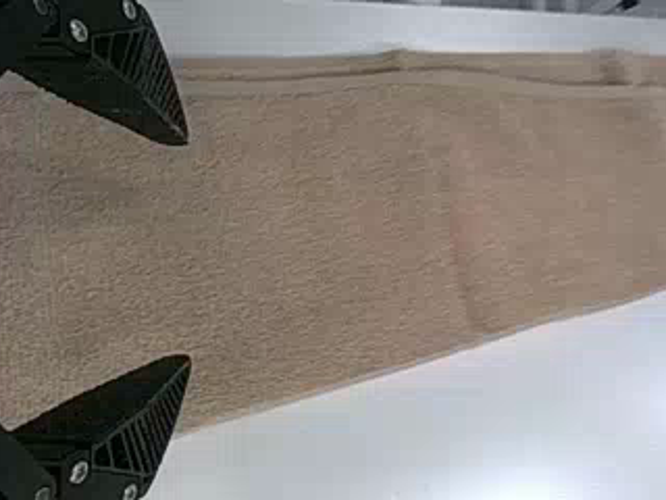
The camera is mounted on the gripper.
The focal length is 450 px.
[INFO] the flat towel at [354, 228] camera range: 0.240 meters.
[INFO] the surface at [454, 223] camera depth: 0.260 meters.
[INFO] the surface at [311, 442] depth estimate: 0.222 meters.
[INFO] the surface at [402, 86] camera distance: 0.261 meters.
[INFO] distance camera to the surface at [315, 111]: 0.242 meters.
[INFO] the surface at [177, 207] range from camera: 0.210 meters.
